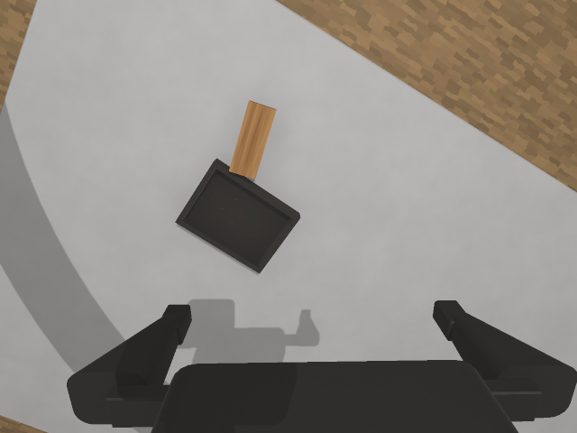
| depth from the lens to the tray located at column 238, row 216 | 17.8 in |
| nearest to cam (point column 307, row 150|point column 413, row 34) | Point column 307, row 150 |
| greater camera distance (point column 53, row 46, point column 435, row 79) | Point column 435, row 79 |
